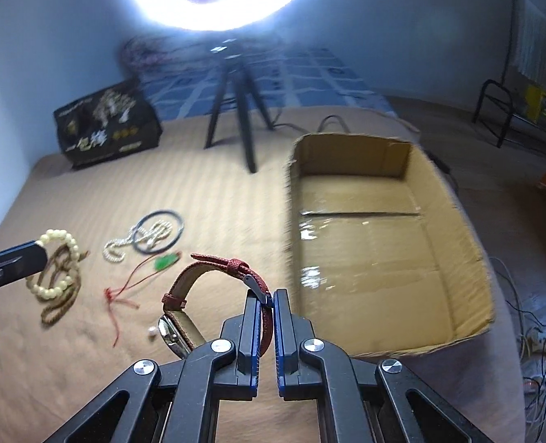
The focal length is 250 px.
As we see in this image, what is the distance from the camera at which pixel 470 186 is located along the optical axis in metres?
0.813

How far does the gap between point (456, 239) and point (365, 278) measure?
0.349 feet

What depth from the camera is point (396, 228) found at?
27.1cm

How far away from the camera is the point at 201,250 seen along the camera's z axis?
27.5 centimetres

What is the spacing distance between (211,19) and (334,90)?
475mm

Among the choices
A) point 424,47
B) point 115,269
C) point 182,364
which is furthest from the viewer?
point 424,47

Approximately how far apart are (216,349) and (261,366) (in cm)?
14.1

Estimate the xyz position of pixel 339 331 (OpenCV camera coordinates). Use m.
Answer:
(0.058, 0.094, 0.198)

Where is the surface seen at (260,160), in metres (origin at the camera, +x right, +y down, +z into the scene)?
(-0.019, -0.096, 0.389)

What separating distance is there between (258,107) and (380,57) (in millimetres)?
1402

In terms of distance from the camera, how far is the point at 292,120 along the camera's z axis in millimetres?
472

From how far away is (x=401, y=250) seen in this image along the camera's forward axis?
25.1 cm

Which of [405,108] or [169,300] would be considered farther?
[405,108]

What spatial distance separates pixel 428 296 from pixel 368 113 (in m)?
0.436

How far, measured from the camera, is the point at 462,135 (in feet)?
3.630

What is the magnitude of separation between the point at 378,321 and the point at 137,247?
0.283m

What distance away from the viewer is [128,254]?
276 mm

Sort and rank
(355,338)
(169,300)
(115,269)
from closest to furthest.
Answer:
(169,300), (355,338), (115,269)

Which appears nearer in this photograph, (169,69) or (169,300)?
(169,300)

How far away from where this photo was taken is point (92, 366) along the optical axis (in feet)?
0.584

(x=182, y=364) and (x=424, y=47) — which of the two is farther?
(x=424, y=47)

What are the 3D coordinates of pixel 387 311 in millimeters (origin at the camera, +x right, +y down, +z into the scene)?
(106, 82, 206)

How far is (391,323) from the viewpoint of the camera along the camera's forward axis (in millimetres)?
197
